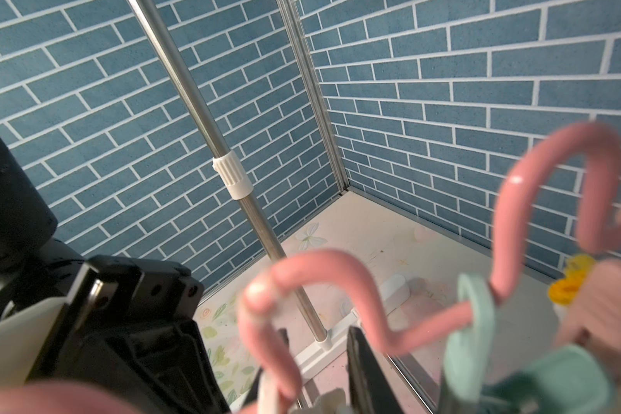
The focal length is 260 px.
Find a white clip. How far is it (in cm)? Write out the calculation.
Pixel: (227, 164)
Edges: (222, 157), (246, 196)
Size in the image = sqrt((246 - 222)**2 + (196 - 157)**2) = 46 px
Actual size ~ 5.0 cm
Distance = focal length * actual size / size in the image = 260 * 5.0 / 46 = 28.3 cm
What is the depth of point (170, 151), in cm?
64.4
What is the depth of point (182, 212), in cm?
69.8
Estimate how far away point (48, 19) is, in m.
0.48
